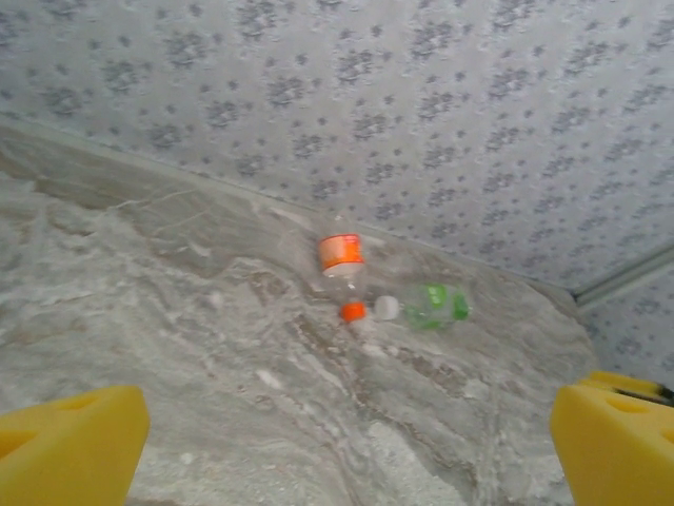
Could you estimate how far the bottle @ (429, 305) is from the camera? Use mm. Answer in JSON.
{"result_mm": 574}
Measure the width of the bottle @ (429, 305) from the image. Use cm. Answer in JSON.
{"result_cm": 6.3}
